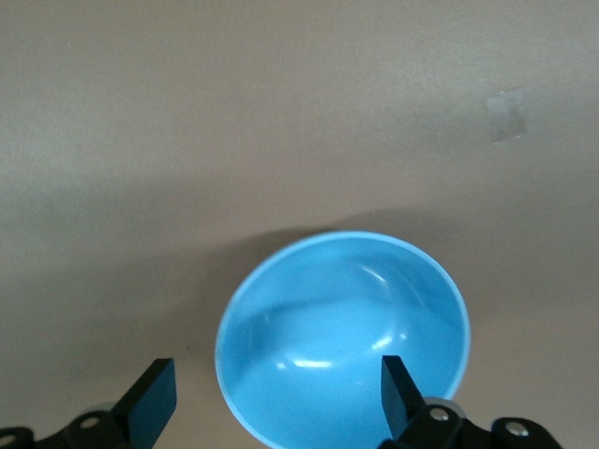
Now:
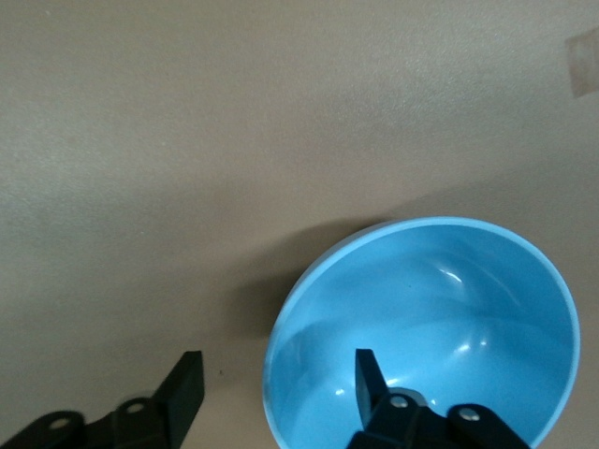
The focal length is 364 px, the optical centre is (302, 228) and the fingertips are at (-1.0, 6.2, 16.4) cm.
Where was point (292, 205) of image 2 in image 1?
[256, 212]
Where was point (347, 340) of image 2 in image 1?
[293, 326]
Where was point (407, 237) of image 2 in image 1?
[345, 244]
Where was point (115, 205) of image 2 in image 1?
[110, 201]
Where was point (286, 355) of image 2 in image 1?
[240, 334]
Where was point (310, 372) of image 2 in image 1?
[260, 350]
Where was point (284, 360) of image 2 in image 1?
[237, 337]
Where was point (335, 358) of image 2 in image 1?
[282, 340]
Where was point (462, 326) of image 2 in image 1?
[386, 320]
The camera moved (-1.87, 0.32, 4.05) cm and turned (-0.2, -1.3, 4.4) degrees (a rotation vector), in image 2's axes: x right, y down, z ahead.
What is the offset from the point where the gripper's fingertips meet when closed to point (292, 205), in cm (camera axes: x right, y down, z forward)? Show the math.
In image 1: (256, 212)
Lens distortion: small
Without the rotation = (256, 212) rotated by (0.2, 1.3, -4.4) degrees = (263, 214)
Disparity in x = 263 - 292 = -29 px
Pixels from centre = 263 - 302 = -39 px
Depth = (focal length × move right - pixels from centre × move ahead) / disparity = (364 × (-1.87) - (-39) × 4.05) / (-29) = (-680.68 - (-157.95)) / (-29) = -522.73 / (-29) = 18.0 cm
Right of the camera = (x - centre x) × depth / focal length = (292 - 302) × 18.0 / 364 = -0.5 cm
Down from the camera = (y - centre y) × depth / focal length = (205 - 228) × 18.0 / 364 = -1.1 cm
From the fingertips = (right, down, depth) - fingertips = (-0.5, -1.1, 18.0) - (-1.0, 6.2, 16.4) = (0.5, -7.3, 1.6) cm
Would the fingertips close on that exact spot? no
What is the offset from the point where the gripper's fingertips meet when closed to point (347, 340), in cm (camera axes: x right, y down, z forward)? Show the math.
In image 1: (293, 326)
Lens distortion: small
Without the rotation = (293, 326) rotated by (0.2, 1.3, -4.4) degrees = (309, 325)
Disparity in x = 309 - 347 = -38 px
Pixels from centre = 309 - 302 = 7 px
Depth = (focal length × move right - pixels from centre × move ahead) / disparity = (364 × (-1.87) - 7 × 4.05) / (-38) = (-680.68 - 28.35) / (-38) = -709.03 / (-38) = 18.7 cm
Right of the camera = (x - centre x) × depth / focal length = (347 - 302) × 18.7 / 364 = 2.3 cm
Down from the camera = (y - centre y) × depth / focal length = (340 - 228) × 18.7 / 364 = 5.8 cm
From the fingertips = (right, down, depth) - fingertips = (2.3, 5.8, 18.7) - (-1.0, 6.2, 16.4) = (3.3, -0.4, 2.3) cm
Would the fingertips close on that exact spot? no
